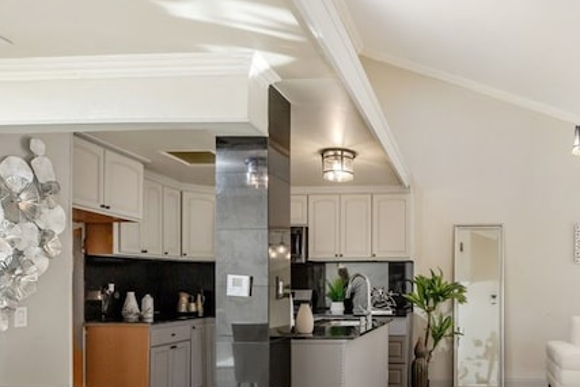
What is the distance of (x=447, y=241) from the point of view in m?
8.09

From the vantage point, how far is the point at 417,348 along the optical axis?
748 cm

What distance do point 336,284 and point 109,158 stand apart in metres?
3.32

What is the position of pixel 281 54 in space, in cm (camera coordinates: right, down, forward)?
(-3, -63, 334)

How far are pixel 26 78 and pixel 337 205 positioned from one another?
16.2 feet

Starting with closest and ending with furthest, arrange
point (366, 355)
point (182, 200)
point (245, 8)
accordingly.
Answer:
point (245, 8)
point (366, 355)
point (182, 200)

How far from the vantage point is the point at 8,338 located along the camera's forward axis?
3983 mm

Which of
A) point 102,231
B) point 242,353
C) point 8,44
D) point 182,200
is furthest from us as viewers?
point 182,200

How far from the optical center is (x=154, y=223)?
7016 millimetres

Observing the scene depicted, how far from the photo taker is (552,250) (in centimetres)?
781

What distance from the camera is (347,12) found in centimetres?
723

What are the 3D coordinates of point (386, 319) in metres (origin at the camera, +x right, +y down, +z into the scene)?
(0.92, 1.21, 6.83)

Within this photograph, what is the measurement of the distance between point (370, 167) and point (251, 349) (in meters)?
3.17

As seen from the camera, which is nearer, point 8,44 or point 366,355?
point 8,44

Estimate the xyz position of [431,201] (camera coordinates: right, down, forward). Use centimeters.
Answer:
(161, 9, 816)

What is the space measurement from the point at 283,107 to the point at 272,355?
142cm

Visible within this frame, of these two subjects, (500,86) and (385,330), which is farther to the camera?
(500,86)

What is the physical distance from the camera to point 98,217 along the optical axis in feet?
19.2

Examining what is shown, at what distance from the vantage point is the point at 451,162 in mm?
8128

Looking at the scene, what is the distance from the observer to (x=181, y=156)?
19.8 ft

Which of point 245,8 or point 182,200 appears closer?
point 245,8

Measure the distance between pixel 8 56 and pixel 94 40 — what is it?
0.56m

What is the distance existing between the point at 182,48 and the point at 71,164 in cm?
165
